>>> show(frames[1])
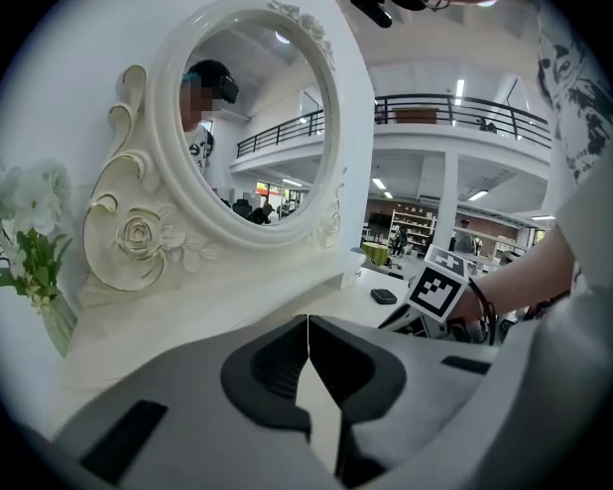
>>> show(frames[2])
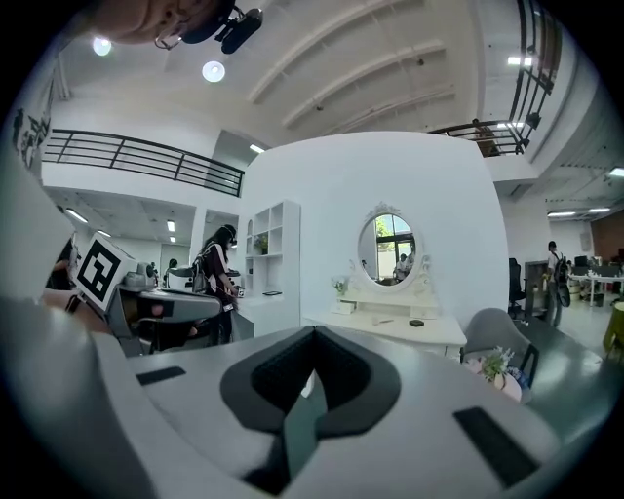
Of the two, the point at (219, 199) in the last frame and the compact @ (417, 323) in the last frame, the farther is the point at (219, 199) in the last frame.
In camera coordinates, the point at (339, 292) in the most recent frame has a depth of one hundred twenty-four centimetres.
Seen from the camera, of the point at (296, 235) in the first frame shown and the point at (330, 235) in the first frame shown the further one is the point at (330, 235) in the first frame shown.
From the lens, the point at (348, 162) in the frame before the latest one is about fifty-one centimetres away.
